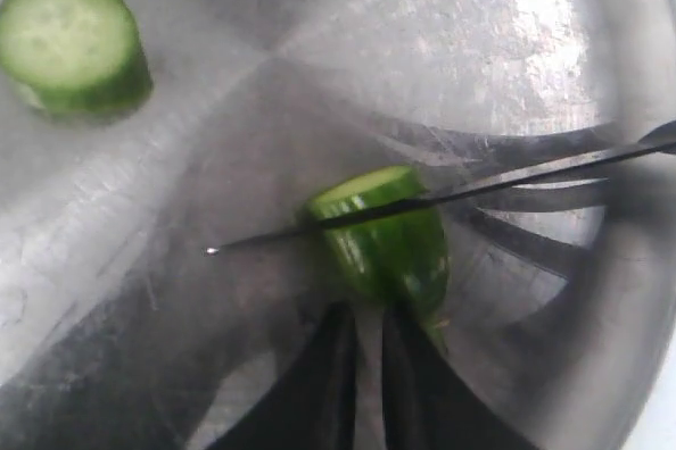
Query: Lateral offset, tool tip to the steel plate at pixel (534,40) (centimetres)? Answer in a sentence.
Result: My estimate is 5.1 cm to the right.
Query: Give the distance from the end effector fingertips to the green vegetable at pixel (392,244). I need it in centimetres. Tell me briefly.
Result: About 2.2 cm straight-line.
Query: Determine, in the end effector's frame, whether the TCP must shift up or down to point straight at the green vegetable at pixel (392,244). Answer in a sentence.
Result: Shift up.
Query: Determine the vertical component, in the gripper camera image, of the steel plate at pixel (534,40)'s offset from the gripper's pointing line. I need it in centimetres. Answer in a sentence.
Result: Moving 5.6 cm up aligns it.
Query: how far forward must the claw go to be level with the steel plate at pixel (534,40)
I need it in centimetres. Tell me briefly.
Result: Approx. 7.7 cm.
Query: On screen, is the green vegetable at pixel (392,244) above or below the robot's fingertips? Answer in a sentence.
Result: The green vegetable at pixel (392,244) appears above the robot's fingertips in the image.
